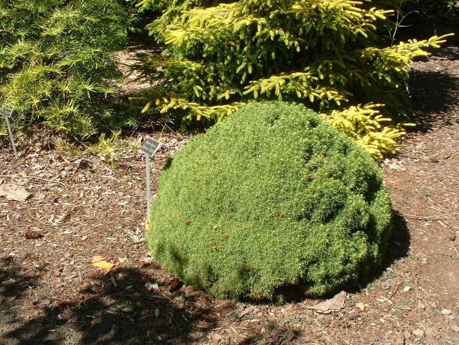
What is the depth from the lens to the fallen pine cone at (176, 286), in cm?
360.7
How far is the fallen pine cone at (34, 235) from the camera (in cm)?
424.2
